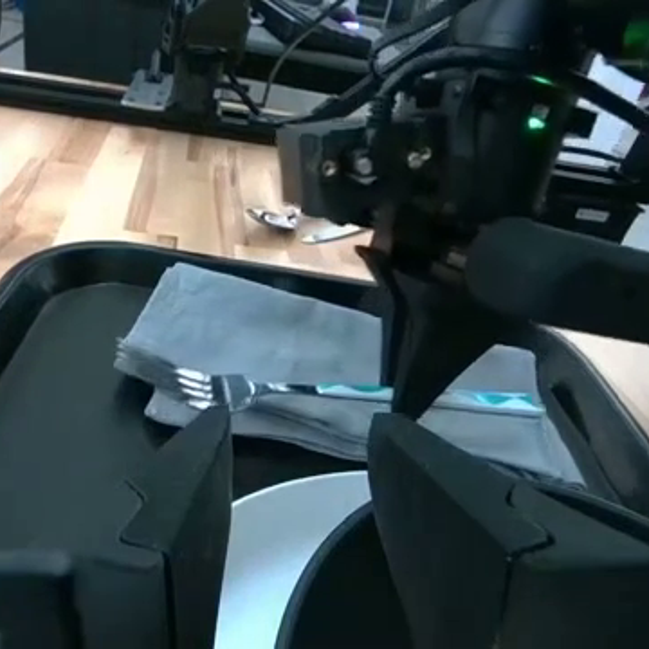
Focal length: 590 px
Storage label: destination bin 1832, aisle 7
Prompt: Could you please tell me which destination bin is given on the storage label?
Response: The destination bin on the label is 1832.

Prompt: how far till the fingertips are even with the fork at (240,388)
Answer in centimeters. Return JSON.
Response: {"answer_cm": 17.8}

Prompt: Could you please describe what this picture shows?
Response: Black robot grippers are working over a black tray that holds a folded grey cloth, a fork with a teal and white handle, and some dishware, with more cutlery on the wooden table behind.

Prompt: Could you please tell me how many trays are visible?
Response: One tray

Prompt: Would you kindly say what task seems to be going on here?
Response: The robot seems to be arranging a place setting by putting cutlery on a folded napkin.

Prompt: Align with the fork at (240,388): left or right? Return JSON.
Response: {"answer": "left"}

